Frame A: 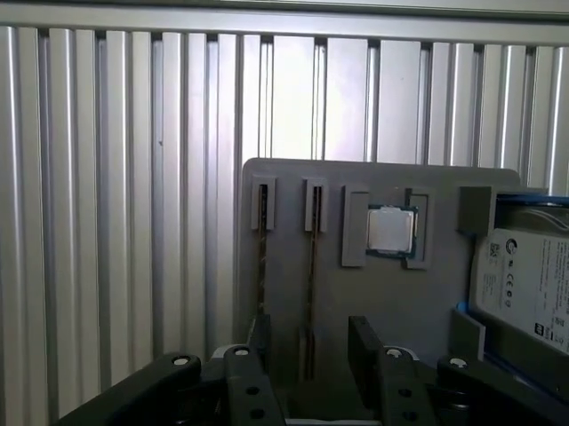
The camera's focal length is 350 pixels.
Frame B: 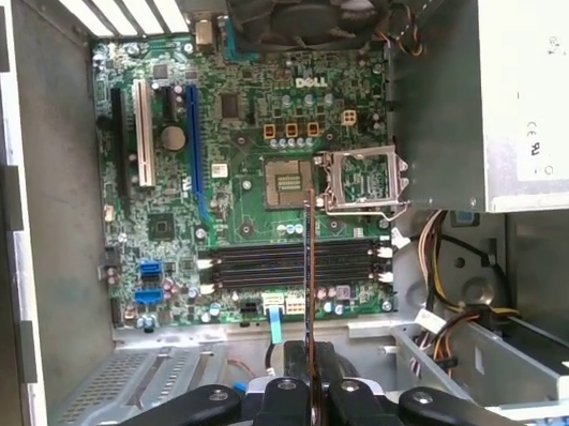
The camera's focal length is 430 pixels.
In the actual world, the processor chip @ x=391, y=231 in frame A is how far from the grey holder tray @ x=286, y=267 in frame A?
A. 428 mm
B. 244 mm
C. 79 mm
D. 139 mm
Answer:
C.
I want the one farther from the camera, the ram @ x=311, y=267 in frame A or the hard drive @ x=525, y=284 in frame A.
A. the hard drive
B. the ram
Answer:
B.
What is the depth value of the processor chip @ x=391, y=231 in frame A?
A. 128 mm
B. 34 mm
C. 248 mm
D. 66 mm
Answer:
C.
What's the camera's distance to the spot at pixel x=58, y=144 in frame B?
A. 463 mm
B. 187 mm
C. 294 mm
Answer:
C.
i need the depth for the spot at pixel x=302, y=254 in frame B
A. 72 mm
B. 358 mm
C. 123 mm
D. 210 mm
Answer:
B.
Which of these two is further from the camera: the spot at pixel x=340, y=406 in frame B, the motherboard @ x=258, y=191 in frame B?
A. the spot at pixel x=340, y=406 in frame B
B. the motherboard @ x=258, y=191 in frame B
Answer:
B.
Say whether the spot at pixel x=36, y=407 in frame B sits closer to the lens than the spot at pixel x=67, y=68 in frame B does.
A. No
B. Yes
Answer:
B.
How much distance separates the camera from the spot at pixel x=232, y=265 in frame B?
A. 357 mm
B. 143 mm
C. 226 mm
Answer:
A.
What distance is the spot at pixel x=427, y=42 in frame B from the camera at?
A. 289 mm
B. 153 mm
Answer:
A.
